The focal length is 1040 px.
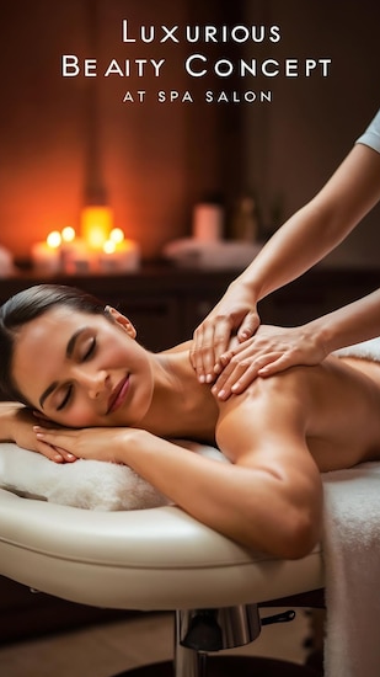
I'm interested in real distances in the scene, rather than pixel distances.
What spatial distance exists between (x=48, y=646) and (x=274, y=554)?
4.86 feet

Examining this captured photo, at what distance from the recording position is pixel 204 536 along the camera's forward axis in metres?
1.29

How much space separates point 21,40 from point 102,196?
0.51 m

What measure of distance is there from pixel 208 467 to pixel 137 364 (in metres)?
0.27

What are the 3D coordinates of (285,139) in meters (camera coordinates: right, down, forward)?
(0.31, -0.64, 3.34)

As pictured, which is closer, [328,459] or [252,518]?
[252,518]

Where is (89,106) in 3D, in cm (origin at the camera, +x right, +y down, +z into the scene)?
(-31, -71, 319)

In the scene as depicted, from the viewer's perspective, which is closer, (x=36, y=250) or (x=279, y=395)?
(x=279, y=395)

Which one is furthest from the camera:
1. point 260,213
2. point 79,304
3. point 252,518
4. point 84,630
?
point 260,213

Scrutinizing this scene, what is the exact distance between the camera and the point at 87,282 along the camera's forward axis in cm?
265

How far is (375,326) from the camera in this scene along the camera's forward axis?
155 centimetres

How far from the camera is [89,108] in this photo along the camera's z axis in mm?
3194

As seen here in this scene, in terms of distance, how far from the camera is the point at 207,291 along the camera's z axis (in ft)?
9.17

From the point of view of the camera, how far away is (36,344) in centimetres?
150

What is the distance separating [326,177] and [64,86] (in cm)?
87

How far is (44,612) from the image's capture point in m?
2.66

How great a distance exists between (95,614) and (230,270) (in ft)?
3.25

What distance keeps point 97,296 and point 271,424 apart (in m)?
1.31

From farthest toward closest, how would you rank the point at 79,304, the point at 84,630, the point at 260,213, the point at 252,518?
1. the point at 260,213
2. the point at 84,630
3. the point at 79,304
4. the point at 252,518

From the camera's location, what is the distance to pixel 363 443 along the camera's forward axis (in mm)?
1638

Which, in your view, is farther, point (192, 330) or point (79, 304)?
point (192, 330)

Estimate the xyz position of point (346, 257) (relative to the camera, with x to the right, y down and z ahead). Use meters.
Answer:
(0.50, -0.26, 3.32)

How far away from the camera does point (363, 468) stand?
1.60m
